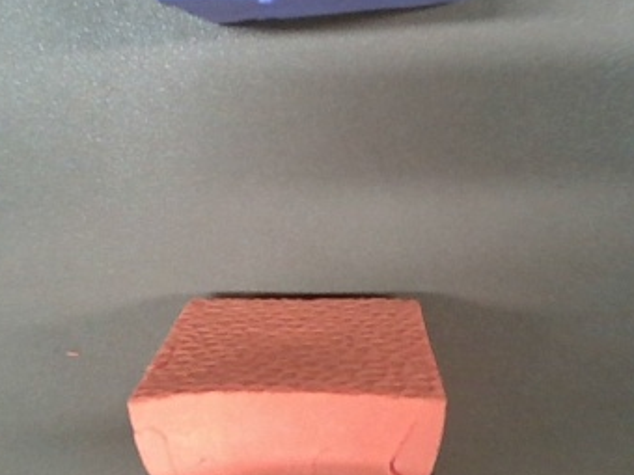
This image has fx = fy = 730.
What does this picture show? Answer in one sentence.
The picture shows an orange-red block on a grey surface, with part of a blue object at the top edge.
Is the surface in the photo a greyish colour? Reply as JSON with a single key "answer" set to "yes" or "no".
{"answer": "yes"}
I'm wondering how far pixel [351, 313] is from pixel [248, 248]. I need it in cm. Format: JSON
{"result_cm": 3.4}
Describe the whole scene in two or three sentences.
An orange-red block with a textured top sits on a plain grey surface near the bottom of the picture. Part of a blue object shows at the top edge. The rest of the surface is mostly empty, apart from a tiny reddish speck at the left.
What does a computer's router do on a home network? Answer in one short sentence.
A router passes data between the devices on a home network and the internet.
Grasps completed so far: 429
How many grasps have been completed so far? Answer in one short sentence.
So far, 429 grasps have been completed.
